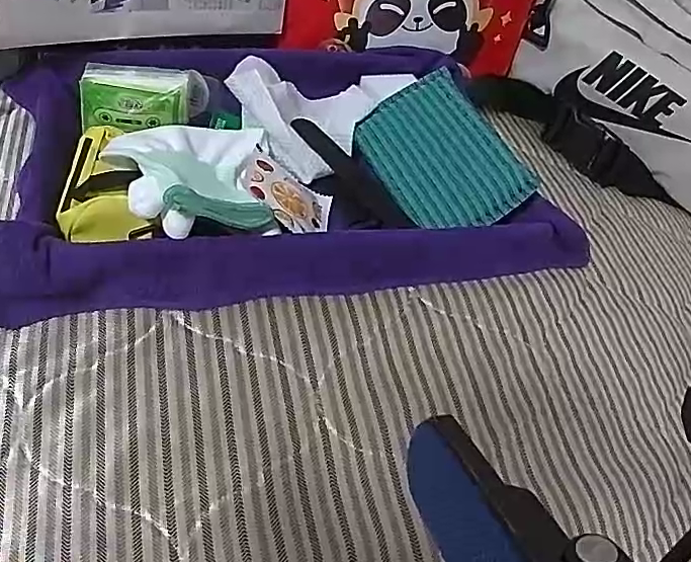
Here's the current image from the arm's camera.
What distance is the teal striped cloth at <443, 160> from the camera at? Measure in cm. I'd say 41.4 centimeters.
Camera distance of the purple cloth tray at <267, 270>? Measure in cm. I'd say 34.2 centimeters.
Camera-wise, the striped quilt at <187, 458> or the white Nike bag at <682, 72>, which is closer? The striped quilt is closest.
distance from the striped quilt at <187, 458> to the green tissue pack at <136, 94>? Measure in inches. roughly 9.3 inches
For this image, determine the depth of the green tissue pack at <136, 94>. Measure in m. About 0.375 meters from the camera.
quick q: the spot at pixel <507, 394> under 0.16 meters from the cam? Nope
